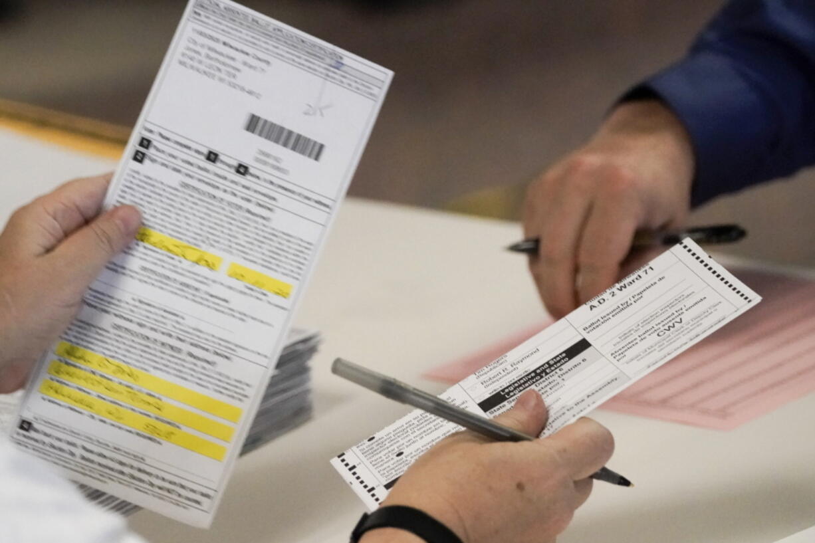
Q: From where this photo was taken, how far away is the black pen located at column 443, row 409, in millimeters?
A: 654 millimeters, roughly.
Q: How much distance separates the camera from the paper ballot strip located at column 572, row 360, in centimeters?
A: 67.6 centimeters, roughly.
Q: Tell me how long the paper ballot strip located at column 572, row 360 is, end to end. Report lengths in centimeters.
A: 20.3 centimeters.
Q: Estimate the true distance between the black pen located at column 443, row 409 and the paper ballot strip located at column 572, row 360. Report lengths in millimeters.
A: My estimate is 67 millimeters.
